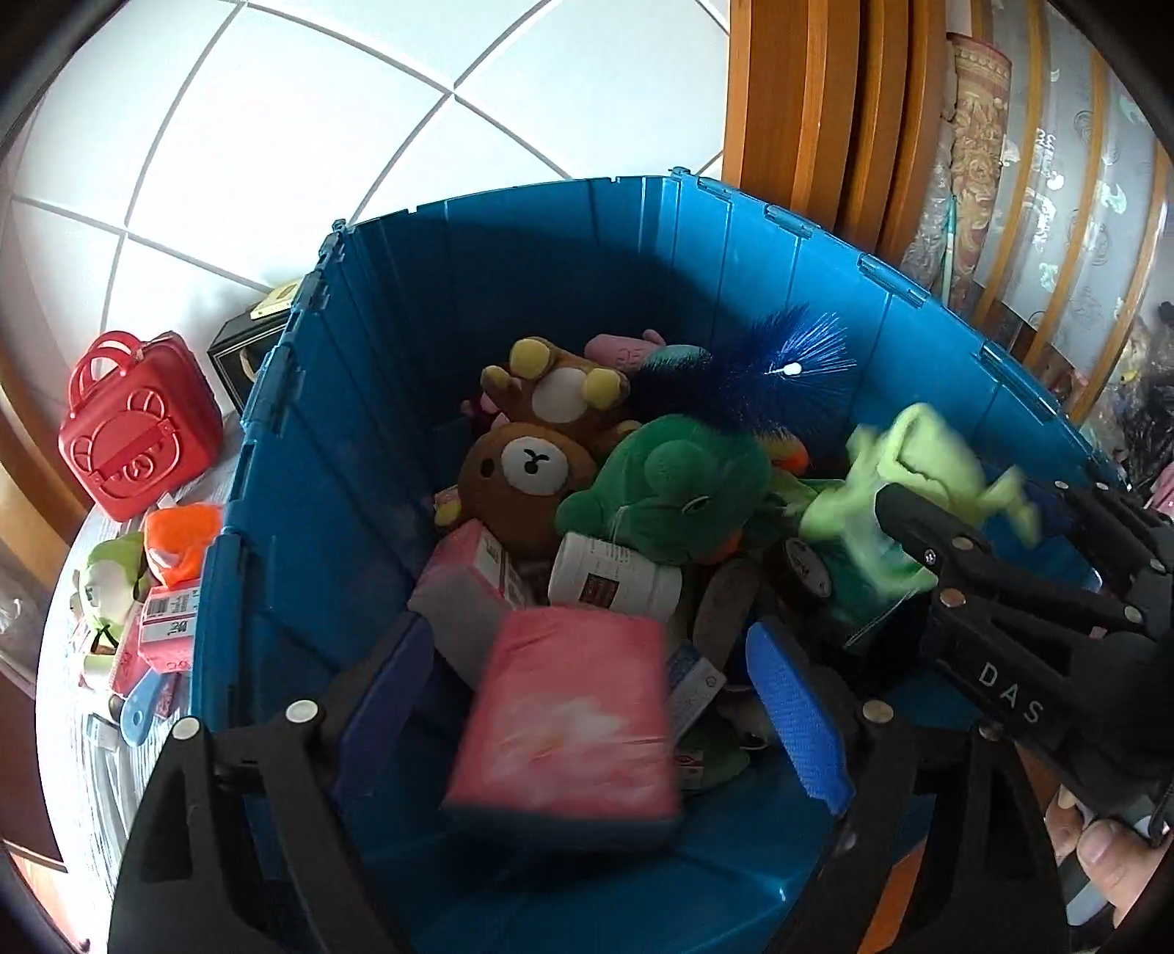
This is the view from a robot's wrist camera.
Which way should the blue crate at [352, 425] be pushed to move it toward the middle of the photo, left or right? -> Right
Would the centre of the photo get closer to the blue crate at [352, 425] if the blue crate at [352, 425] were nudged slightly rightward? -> Yes
